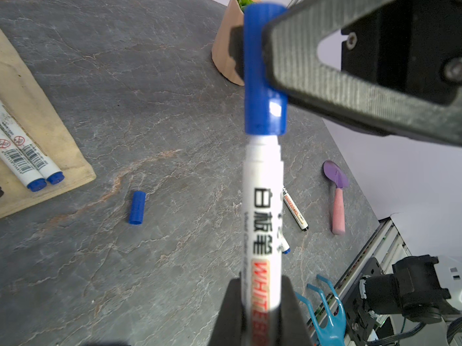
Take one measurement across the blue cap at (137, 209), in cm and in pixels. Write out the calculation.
Real size ≈ 3.6 cm
Edges: (135, 224), (140, 191)
Size in pixels = √((140 − 135)² + (224 − 191)²) = 33 px
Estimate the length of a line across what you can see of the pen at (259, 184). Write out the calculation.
Real size ≈ 1.2 cm
Edges: (242, 184), (282, 184)
Size in pixels = 282 − 242 = 40 px
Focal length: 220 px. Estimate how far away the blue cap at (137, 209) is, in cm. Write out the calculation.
Depth = focal length × real size ÷ size in pixels = 220 × 3.6 ÷ 33 = 24.0 cm
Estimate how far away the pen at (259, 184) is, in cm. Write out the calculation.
Depth = focal length × real size ÷ size in pixels = 220 × 1.2 ÷ 40 = 6.6 cm
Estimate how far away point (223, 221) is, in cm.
32.4
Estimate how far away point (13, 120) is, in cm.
21.0
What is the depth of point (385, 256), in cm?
56.8
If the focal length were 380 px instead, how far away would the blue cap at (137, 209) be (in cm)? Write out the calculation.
Depth = focal length × real size ÷ size in pixels = 380 × 3.6 ÷ 33 = 41.5 cm
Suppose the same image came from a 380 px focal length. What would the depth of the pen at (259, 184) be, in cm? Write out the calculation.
Depth = focal length × real size ÷ size in pixels = 380 × 1.2 ÷ 40 = 11.4 cm
